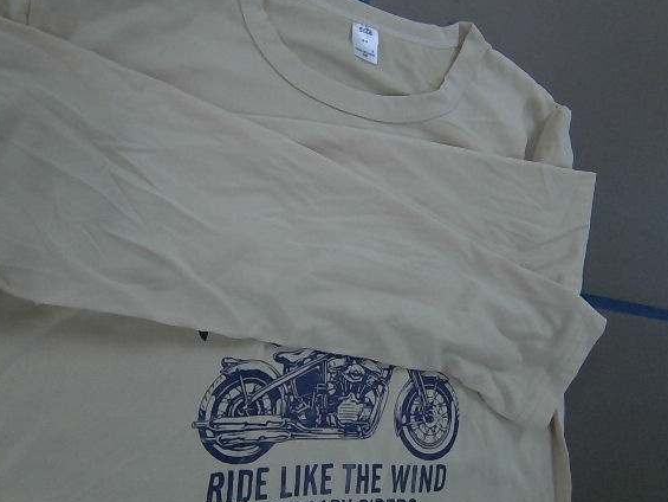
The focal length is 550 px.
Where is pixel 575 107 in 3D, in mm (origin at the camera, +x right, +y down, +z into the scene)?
(202, -120, 462)

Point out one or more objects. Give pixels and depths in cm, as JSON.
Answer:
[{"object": "chest", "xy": [319, 322], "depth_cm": 32.5}]

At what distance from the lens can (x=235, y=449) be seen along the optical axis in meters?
0.30

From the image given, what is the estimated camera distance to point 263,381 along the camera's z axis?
31.1 centimetres

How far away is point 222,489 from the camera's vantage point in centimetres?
29.4

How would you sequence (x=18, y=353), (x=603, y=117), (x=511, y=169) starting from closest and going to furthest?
(x=18, y=353) < (x=511, y=169) < (x=603, y=117)

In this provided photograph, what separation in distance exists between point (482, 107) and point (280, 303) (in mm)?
219

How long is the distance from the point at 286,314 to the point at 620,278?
304 mm

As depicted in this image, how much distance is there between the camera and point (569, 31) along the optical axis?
0.47 m

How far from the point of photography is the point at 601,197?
1.521 feet

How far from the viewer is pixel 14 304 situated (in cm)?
25.9

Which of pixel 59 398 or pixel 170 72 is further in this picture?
pixel 170 72

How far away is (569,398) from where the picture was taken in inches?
16.57

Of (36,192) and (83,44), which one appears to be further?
(83,44)

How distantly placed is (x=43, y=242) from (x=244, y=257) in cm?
10.0

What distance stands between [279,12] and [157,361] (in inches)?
8.74

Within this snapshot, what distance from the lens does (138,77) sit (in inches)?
11.61

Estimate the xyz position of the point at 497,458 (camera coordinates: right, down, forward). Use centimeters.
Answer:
(11.2, 14.2, 38.0)
